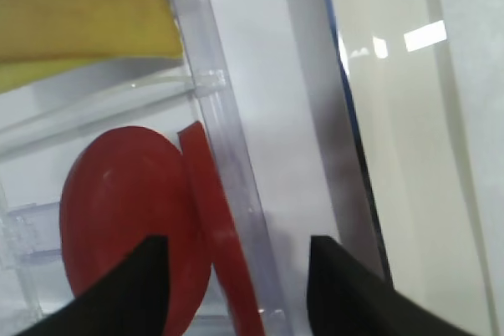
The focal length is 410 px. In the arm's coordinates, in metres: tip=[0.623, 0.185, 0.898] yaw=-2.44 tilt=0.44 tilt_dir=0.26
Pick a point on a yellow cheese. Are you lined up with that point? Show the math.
Yellow cheese: pixel (16, 24)
Going straight down, the gripper lands at: (299, 205)
Error right in the image ~ -0.076 m
Error up in the image ~ 0.072 m
Image right, in the arm's axes = (cos(yaw), sin(yaw)) = (cos(-2.44), sin(-2.44)) = (-0.764, -0.645)
Image up, in the arm's axes = (-sin(yaw), cos(yaw)) = (0.645, -0.764)
Move = error right * image right + error up * image up = -0.076 * (-0.764, -0.645) + 0.072 * (0.645, -0.764) = (0.105, -0.006) m
Target = tip + move = (0.623, 0.185) + (0.105, -0.006) = (0.728, 0.179) m
Length of the move = sqrt(0.105**2 + (-0.006)**2) = 0.105 m
Lined up (within 0.02 m)? 0.105 >= 0.02, so no
